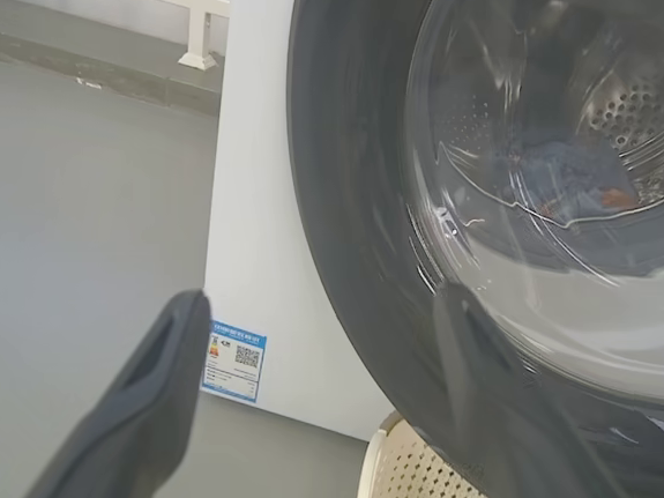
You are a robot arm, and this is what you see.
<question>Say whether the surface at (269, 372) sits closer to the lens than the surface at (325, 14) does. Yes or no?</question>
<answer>No.</answer>
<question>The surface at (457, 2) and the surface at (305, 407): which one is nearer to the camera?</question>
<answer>The surface at (457, 2).</answer>
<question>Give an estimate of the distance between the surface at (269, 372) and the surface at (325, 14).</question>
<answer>Around 15.2 in.</answer>
